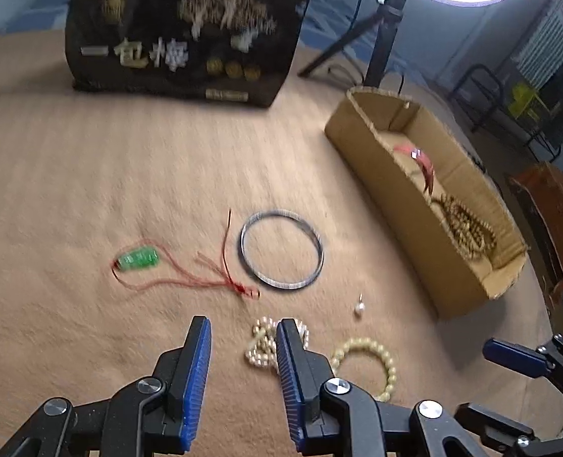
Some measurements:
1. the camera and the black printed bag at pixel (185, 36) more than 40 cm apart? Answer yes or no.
no
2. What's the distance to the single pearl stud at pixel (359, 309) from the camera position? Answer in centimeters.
Roughly 23.6 cm from the viewpoint.
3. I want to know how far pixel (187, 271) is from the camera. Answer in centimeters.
Looks like 20.6 cm.
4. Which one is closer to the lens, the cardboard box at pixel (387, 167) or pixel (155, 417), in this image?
Closer: pixel (155, 417)
